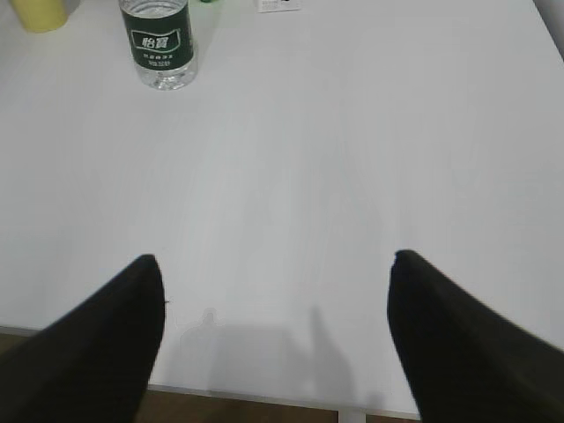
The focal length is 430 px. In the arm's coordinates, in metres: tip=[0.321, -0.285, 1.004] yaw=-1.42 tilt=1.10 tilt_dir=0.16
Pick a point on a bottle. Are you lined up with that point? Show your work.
Bottle: pixel (157, 24)
Going straight down, the gripper lands at: (281, 420)
Offset right in the picture ≈ -0.096 m
Offset up in the picture ≈ 0.275 m
Picture right, in the arm's axes = (cos(yaw), sin(yaw)) = (cos(-1.42), sin(-1.42)) = (0.150, -0.989)
Picture up, in the arm's axes = (-sin(yaw), cos(yaw)) = (0.989, 0.150)
Move = offset right × picture right + offset up × picture up = -0.096 × (0.150, -0.989) + 0.275 × (0.989, 0.150) = (0.258, 0.136) m
Goal = tip + move = (0.321, -0.285) + (0.258, 0.136) = (0.579, -0.149) m
Distance to move = √(0.258² + 0.136²) = 0.292 m
Lined up (within 0.02 m)? 0.292 ≥ 0.02, so no
